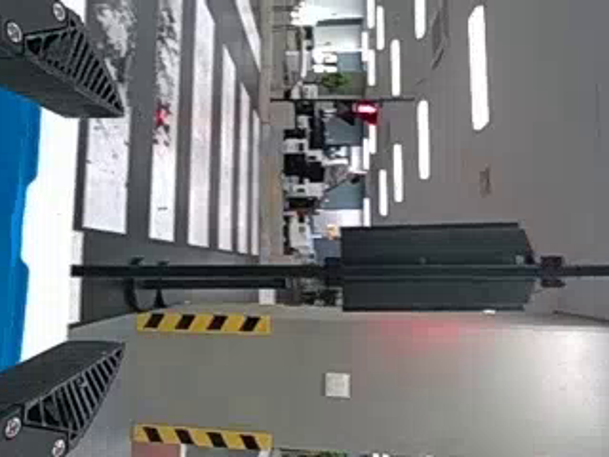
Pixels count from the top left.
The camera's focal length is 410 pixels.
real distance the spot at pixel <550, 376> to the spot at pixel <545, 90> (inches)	79.4
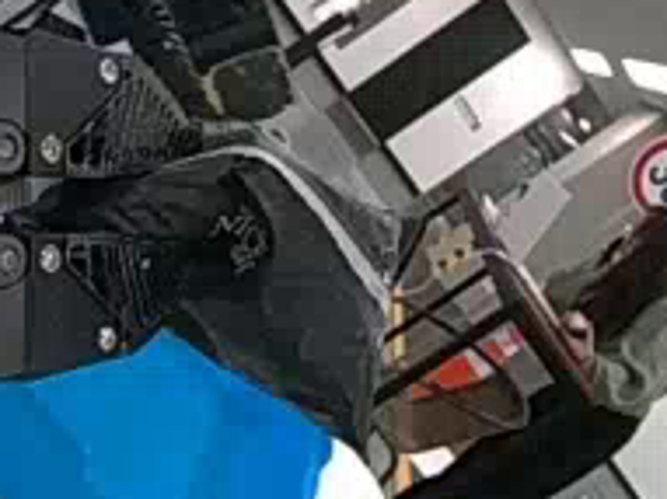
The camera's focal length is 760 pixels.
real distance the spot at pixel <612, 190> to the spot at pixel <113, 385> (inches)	216.5
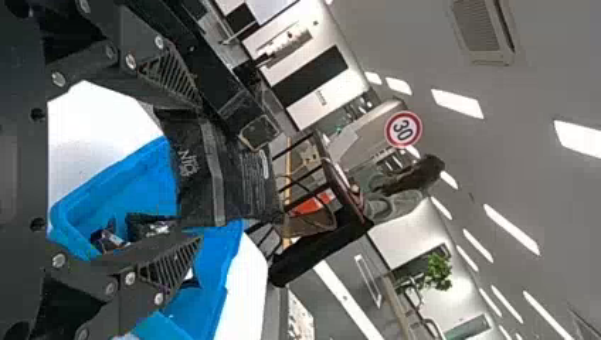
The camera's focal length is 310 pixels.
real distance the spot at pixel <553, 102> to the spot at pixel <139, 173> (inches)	125.6
